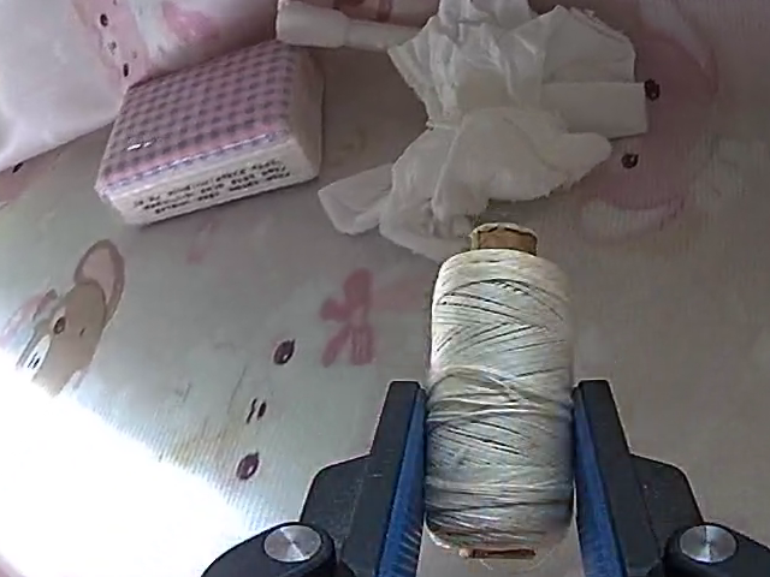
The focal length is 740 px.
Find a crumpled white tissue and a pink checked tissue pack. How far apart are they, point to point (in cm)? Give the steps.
Crumpled white tissue: at (499, 112), depth ≈ 20.4 cm
Pink checked tissue pack: at (217, 148), depth ≈ 21.7 cm
Offset across the image ≈ 8.8 cm
Depth offset = 21.7 − 20.4 = 1.3 cm
Total distance = √(offset across the image² + depth offset²) = √(8.8² + 1.3²) = 8.9 cm
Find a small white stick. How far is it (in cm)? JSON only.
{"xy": [331, 28], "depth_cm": 23.5}
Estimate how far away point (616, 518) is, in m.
0.084
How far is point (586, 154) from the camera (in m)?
0.204
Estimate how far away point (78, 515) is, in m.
0.164
